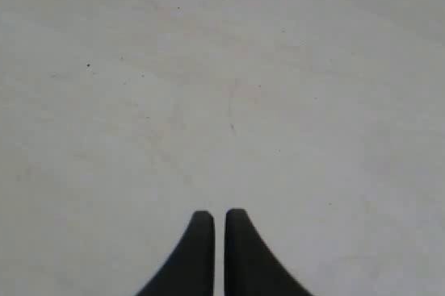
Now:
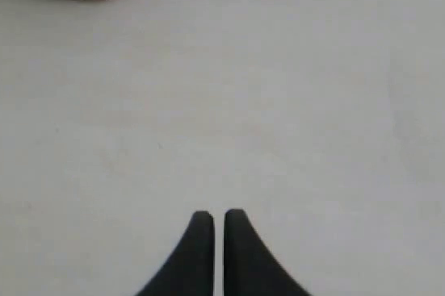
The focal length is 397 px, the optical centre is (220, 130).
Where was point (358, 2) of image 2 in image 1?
out of view
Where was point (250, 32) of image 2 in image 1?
out of view
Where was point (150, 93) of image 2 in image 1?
[238, 53]
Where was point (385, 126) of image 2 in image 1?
out of view
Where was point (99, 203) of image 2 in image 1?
[129, 209]
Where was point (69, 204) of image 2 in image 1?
[87, 198]
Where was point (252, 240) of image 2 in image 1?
on the gripper
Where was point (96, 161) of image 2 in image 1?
[137, 143]
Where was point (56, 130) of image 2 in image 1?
[90, 80]
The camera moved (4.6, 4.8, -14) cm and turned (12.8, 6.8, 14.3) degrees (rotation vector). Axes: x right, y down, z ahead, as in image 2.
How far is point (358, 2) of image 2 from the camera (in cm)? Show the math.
In image 1: out of view, so can't triangulate
Depth by eye ≈ 45.2 cm
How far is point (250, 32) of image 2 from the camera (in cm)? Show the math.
In image 1: out of view, so can't triangulate
Depth by eye ≈ 43.2 cm
